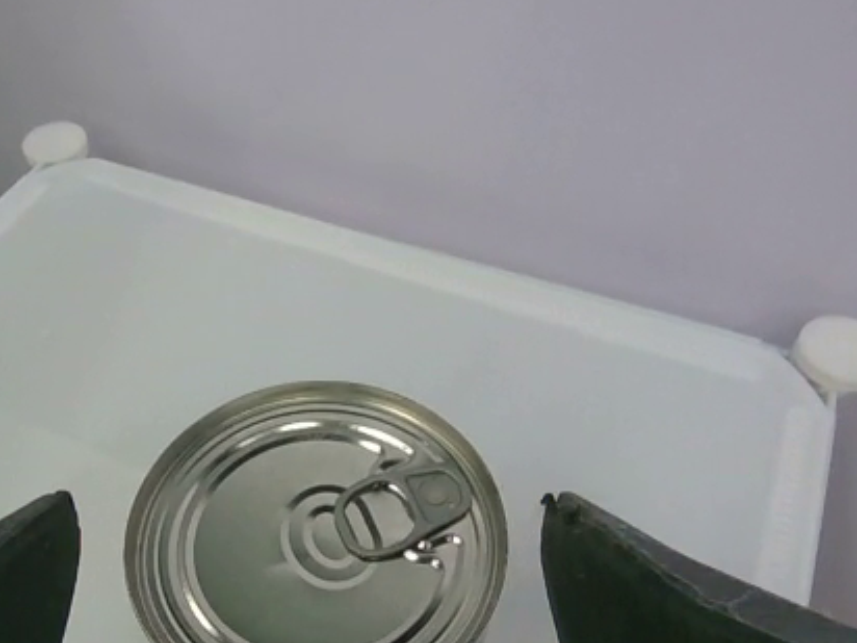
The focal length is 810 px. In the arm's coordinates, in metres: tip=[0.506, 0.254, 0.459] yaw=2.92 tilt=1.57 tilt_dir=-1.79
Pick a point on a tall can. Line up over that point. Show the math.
Tall can: pixel (319, 527)
Where the gripper would land: (314, 602)
Offset right in the image ≈ 0.002 m
Offset up in the image ≈ 0.019 m
Image right, in the arm's axes = (cos(yaw), sin(yaw)) = (cos(2.92), sin(2.92)) = (-0.976, 0.220)
Image up, in the arm's axes = (-sin(yaw), cos(yaw)) = (-0.220, -0.976)
Move = offset right * image right + offset up * image up = 0.002 * (-0.976, 0.220) + 0.019 * (-0.220, -0.976) = (-0.006, -0.018) m
New position = tip + move = (0.506, 0.254) + (-0.006, -0.018) = (0.500, 0.236) m
Length of the move = sqrt((-0.006)^2 + (-0.018)^2) = 0.019 m
Lined up before the move (within 0.02 m)? 0.019 < 0.02, so yes
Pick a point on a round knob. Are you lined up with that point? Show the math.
Round knob: pixel (841, 352)
Where the gripper would land: (314, 602)
Offset right in the image ≈ 0.212 m
Offset up in the image ≈ 0.148 m
Image right, in the arm's axes = (cos(yaw), sin(yaw)) = (cos(2.92), sin(2.92)) = (-0.976, 0.220)
Image up, in the arm's axes = (-sin(yaw), cos(yaw)) = (-0.220, -0.976)
Move = offset right * image right + offset up * image up = 0.212 * (-0.976, 0.220) + 0.148 * (-0.220, -0.976) = (-0.239, -0.098) m
New position = tip + move = (0.506, 0.254) + (-0.239, -0.098) = (0.267, 0.156) m
Length of the move = sqrt((-0.239)^2 + (-0.098)^2) = 0.258 m
Lined up (within 0.02 m)? 0.258 >= 0.02, so no
